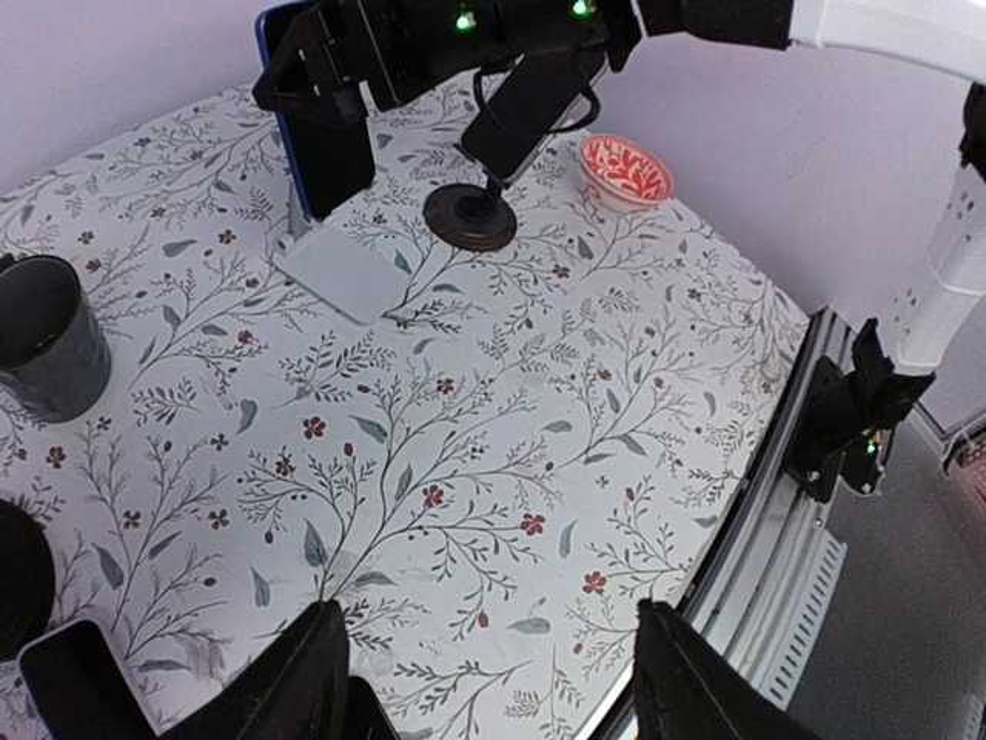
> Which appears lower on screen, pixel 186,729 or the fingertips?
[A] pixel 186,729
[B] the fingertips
[A]
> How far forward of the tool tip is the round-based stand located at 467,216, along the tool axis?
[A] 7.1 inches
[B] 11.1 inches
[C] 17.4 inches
[C]
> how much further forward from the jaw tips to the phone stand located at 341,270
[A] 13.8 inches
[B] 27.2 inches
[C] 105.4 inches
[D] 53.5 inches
[A]
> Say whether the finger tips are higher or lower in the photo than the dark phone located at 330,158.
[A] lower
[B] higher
[A]
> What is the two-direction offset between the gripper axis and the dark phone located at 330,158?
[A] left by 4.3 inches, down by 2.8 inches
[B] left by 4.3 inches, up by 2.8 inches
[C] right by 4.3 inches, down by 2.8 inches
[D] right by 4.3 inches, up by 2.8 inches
[B]
